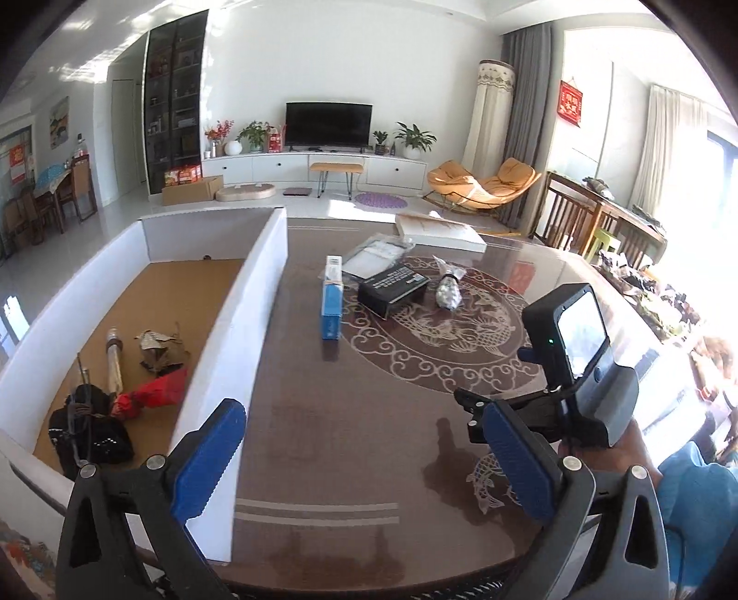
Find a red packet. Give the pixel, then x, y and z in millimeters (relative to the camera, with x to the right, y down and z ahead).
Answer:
[154, 393], at (-191, 67, 205)

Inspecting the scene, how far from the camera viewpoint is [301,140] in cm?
244.8

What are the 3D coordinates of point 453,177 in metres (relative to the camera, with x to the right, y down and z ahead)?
(0.784, -1.230, 2.132)

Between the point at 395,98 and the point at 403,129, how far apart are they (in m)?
0.366

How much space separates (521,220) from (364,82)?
2094 mm

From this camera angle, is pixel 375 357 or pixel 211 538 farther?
pixel 375 357

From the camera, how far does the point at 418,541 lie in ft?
0.579

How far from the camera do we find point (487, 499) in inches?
8.06

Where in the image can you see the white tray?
(249, 295)

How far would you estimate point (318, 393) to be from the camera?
287mm

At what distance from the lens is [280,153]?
7.856 feet

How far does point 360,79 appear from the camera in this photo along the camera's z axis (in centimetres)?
209.4

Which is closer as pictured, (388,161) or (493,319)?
(493,319)

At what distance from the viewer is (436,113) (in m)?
2.322

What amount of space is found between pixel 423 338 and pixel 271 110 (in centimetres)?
305.4

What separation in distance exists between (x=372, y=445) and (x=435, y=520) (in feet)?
0.303

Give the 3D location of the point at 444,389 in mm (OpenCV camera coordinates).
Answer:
(93, 78, 304)

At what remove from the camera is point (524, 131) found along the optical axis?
192.7cm

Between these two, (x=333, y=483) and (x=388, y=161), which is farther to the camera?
(x=388, y=161)
